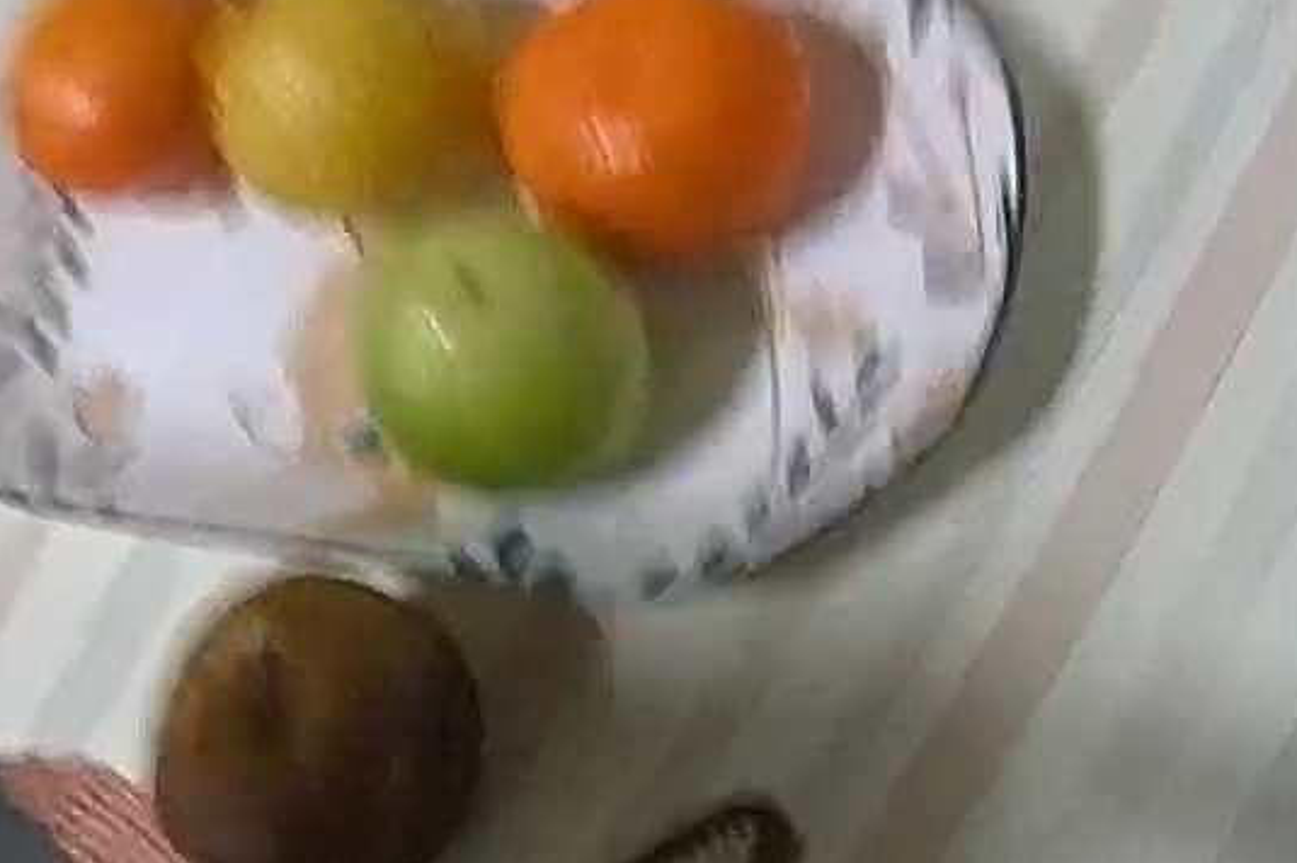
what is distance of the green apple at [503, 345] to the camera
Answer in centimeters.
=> 25.8 cm
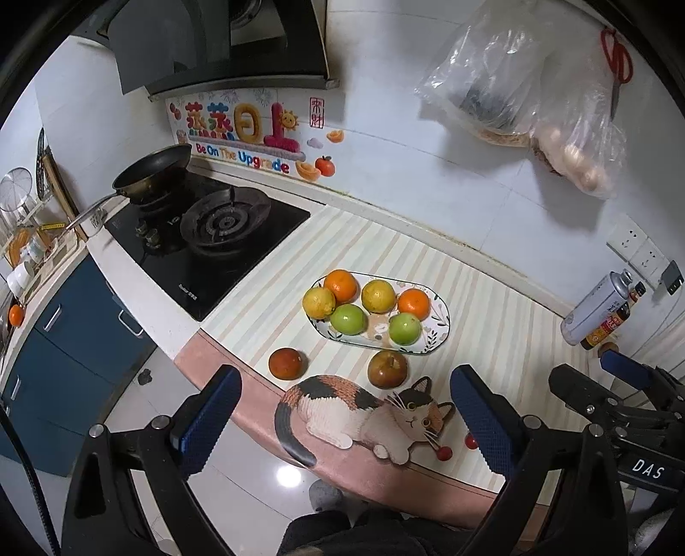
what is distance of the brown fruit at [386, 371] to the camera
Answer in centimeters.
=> 38.9 cm
